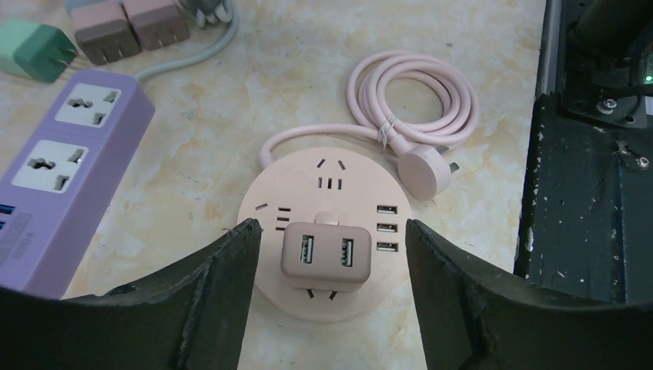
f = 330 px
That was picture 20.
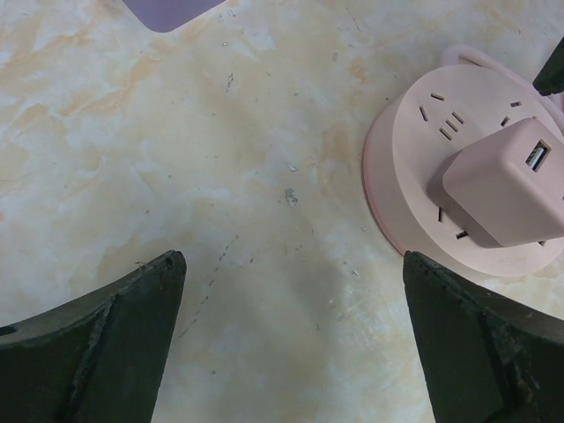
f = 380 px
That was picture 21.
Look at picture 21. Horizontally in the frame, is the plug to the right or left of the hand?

Right.

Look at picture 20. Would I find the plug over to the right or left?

Left.

